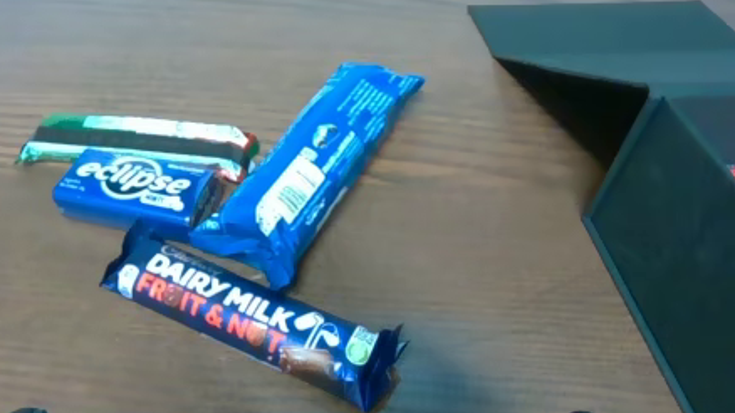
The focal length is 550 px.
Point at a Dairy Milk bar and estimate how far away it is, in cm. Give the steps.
Pixel: (255, 323)
Opposite edges: (122, 247), (392, 375)
Apparent size = √((392 − 122)² + (375 − 247)²) = 299 px
Real size ≈ 13.8 cm
Distance from the camera = focal length × real size / apparent size = 550 × 13.8 / 299 = 25.4 cm
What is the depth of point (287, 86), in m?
0.38
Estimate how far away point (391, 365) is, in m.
0.23
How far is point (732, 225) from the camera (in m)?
0.20
